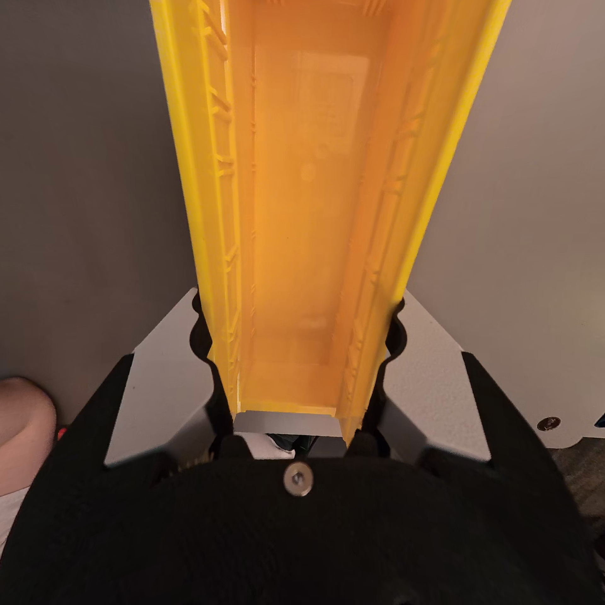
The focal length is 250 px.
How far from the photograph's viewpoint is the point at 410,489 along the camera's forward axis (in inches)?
1.92

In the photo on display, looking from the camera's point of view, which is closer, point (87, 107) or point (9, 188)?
point (87, 107)

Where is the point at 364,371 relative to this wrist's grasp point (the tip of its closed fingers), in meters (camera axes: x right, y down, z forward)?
(0.040, 0.056, 0.004)

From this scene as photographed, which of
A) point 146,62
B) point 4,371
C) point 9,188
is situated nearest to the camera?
point 146,62

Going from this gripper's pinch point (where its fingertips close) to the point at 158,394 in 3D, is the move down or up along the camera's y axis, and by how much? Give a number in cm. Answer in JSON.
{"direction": "down", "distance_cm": 3.9}

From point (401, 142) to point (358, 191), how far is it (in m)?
0.069

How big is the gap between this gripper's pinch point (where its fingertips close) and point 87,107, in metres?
0.264

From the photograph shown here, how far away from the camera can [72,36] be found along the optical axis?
20.8 centimetres

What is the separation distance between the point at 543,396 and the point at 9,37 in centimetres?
74.3

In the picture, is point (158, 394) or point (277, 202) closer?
point (158, 394)

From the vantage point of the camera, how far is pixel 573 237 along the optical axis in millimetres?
283

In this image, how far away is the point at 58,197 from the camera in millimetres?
265

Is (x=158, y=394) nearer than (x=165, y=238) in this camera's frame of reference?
Yes

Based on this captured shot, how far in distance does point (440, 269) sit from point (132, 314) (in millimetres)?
391

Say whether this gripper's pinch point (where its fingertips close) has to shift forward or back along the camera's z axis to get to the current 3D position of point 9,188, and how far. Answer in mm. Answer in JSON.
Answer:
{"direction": "forward", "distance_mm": 108}

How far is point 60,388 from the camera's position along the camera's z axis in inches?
15.46

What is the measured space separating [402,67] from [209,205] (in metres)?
0.117

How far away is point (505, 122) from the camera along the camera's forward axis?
0.770ft

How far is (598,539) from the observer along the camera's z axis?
198.9 centimetres

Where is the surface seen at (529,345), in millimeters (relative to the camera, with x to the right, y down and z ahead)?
(315, 60, 352)

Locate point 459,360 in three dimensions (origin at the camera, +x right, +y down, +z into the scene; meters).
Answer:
(0.051, 0.019, 0.082)

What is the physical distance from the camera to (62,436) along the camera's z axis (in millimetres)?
62

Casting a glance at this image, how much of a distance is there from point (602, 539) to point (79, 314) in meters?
3.597

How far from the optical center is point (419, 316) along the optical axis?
0.335 ft

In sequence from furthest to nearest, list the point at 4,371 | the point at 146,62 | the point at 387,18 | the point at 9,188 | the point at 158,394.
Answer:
the point at 4,371
the point at 9,188
the point at 146,62
the point at 387,18
the point at 158,394

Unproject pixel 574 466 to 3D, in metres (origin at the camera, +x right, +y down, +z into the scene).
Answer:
(1.729, 1.042, 1.613)

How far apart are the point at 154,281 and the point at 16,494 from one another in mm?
369
